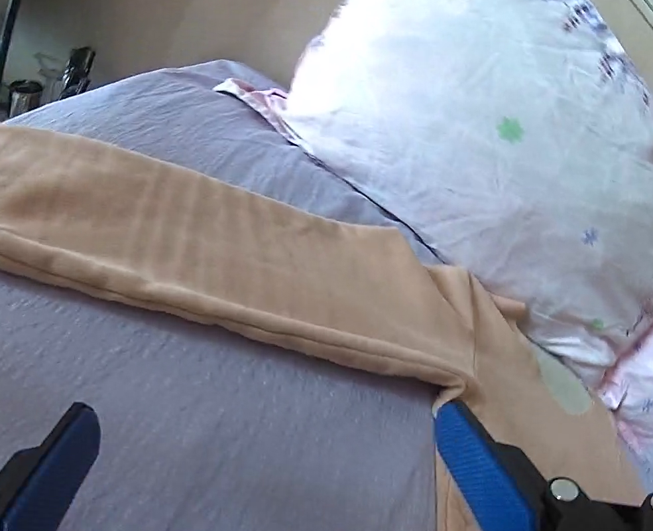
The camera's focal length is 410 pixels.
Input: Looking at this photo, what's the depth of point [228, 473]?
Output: Approximately 0.138 metres
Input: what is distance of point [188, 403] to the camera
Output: Approximately 0.148 metres
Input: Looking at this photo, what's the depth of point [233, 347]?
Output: Approximately 0.180 metres
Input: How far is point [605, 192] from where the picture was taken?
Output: Approximately 0.317 metres
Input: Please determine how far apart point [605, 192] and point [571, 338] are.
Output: Approximately 0.172 metres
